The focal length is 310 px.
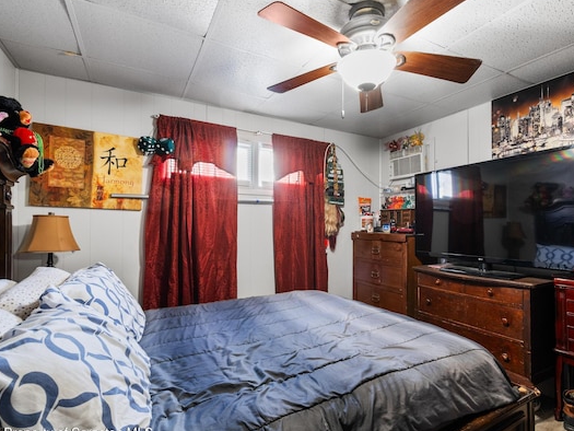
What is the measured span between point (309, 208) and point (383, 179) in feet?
4.13

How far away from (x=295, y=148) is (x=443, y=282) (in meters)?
2.15

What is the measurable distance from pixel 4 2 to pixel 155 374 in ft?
7.13

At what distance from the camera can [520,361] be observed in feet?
6.60

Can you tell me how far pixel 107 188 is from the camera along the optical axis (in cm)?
291

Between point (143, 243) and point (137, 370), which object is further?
point (143, 243)

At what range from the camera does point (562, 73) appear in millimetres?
2336

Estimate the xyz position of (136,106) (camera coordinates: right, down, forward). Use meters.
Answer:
(-1.39, -1.01, 3.03)

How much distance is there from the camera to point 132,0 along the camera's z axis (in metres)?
1.80

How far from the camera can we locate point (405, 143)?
3.87m

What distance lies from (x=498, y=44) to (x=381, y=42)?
932 millimetres

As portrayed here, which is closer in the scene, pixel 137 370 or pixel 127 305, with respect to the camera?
pixel 137 370

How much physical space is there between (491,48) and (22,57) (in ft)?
11.1

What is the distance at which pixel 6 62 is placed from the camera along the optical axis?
245 cm

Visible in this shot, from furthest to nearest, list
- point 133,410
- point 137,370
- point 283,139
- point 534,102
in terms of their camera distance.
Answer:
point 283,139, point 534,102, point 137,370, point 133,410

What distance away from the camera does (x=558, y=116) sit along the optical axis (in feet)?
7.84

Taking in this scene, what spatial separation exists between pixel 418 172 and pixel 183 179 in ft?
8.68

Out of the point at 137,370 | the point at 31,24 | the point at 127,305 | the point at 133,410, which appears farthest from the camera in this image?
the point at 31,24

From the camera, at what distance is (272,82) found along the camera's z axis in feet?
8.86

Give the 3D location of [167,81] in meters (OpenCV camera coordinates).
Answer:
(-1.02, -1.15, 2.79)

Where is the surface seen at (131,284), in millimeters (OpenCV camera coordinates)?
(-1413, 640, 2959)

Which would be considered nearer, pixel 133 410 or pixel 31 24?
pixel 133 410

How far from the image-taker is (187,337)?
1.60 meters
